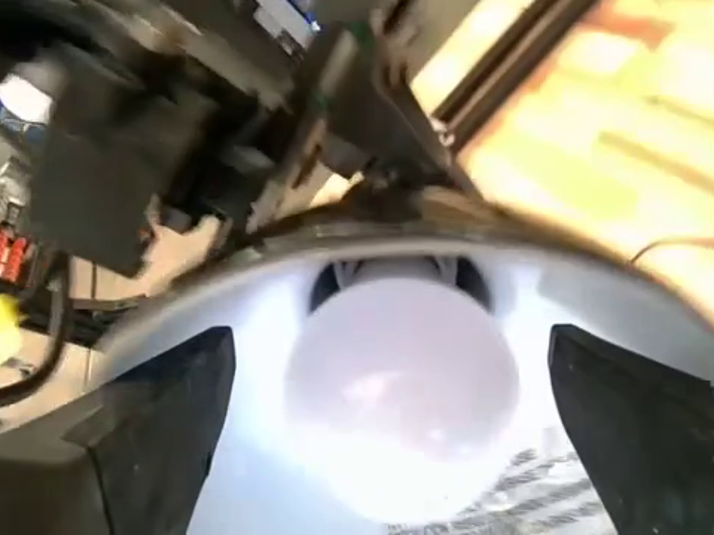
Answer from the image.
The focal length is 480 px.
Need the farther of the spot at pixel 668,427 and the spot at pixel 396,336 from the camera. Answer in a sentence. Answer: The spot at pixel 396,336 sits farther back.
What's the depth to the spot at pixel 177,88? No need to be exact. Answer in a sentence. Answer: Its depth is about 158 mm.
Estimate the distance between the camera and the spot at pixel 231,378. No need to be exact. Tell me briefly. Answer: 106 mm from the camera.
